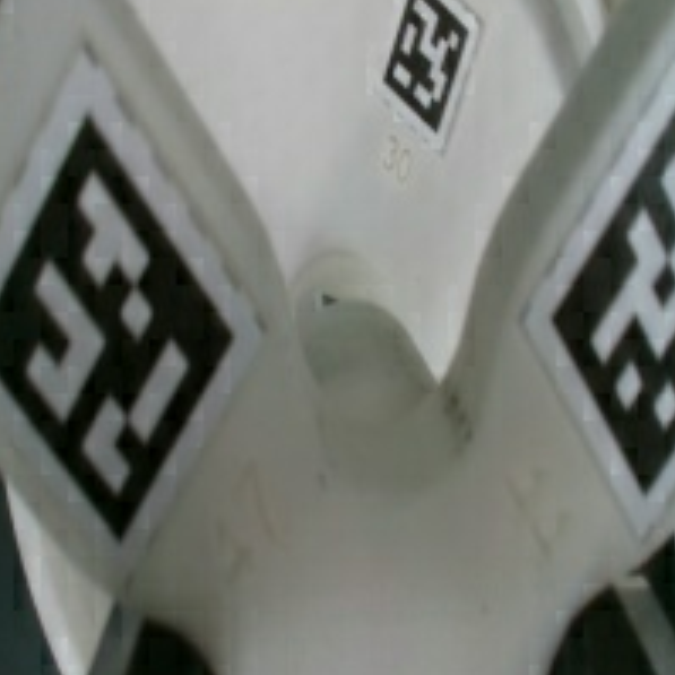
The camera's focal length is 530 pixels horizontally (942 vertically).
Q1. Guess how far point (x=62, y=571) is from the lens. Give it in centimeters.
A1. 16.7 cm

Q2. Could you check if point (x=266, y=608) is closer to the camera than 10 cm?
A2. Yes

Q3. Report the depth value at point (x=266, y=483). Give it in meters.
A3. 0.063 m

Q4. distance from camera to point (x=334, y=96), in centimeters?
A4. 16.6 cm

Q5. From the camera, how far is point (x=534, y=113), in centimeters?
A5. 17.1 cm

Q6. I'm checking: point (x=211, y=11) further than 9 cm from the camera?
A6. Yes

